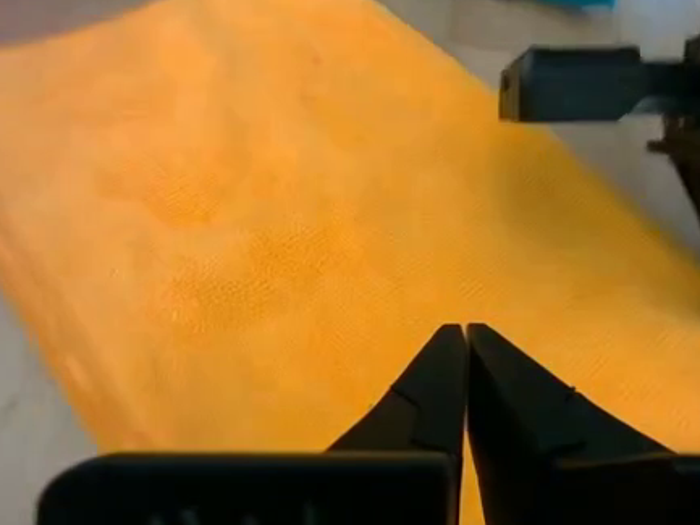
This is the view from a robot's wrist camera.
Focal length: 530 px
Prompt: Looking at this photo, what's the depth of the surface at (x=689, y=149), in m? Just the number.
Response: 0.159

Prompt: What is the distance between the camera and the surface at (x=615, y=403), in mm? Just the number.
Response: 163

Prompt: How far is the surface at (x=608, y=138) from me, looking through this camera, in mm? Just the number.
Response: 231

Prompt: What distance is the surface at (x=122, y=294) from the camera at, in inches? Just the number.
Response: 7.2

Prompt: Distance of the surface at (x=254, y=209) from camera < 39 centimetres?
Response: yes

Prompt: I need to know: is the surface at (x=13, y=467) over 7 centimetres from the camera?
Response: yes

